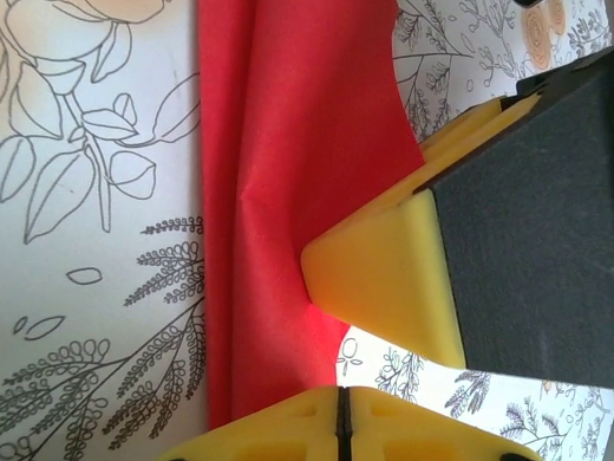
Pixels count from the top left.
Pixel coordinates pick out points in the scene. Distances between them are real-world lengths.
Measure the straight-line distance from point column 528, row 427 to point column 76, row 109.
21.6 cm
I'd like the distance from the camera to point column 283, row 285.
10.2 cm
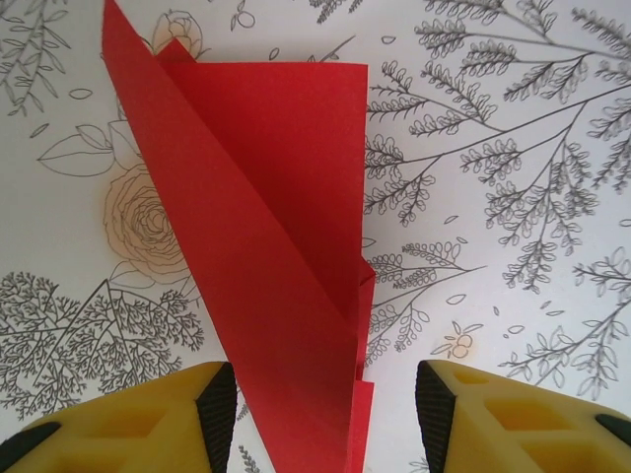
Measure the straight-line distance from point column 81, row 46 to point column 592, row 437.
16.2 cm
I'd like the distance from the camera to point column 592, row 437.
5.7 cm
